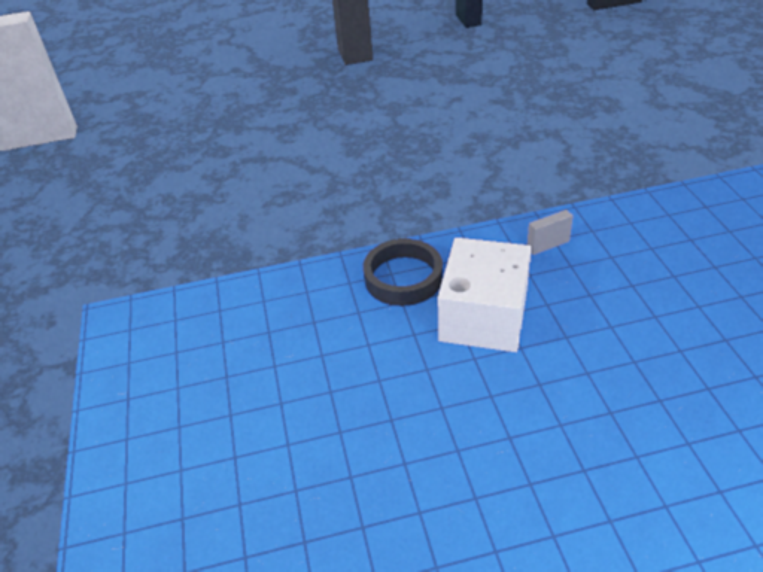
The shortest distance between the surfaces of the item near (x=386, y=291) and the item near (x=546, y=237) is 11.2 cm.
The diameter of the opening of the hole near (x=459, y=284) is 2.4 cm.
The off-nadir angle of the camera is 47 degrees.
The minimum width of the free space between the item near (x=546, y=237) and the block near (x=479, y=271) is 6.1 cm.
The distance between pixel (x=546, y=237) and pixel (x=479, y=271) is 14.6 cm.
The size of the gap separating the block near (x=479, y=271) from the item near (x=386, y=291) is 1.4 cm.
